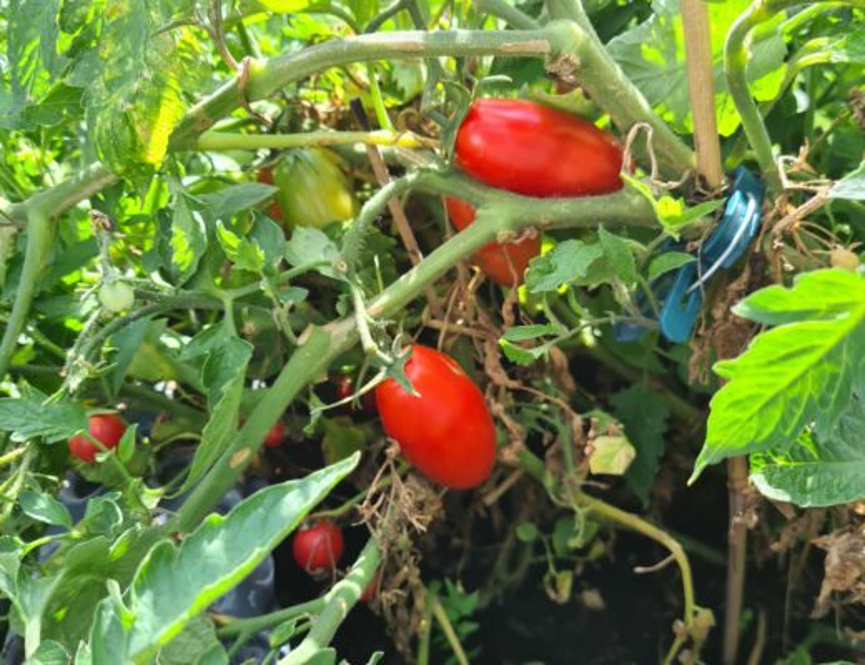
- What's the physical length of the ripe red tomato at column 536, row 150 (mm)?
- Best guess, 64mm.
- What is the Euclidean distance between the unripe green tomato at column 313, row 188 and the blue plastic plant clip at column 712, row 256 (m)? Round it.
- Just about 0.19m.
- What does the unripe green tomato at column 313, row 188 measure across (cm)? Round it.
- Looks like 4cm.
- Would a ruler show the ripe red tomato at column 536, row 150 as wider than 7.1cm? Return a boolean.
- False
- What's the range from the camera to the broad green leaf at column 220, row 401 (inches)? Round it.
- I'd estimate 22in.
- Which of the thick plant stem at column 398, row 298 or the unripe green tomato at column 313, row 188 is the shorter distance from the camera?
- The thick plant stem is in front.
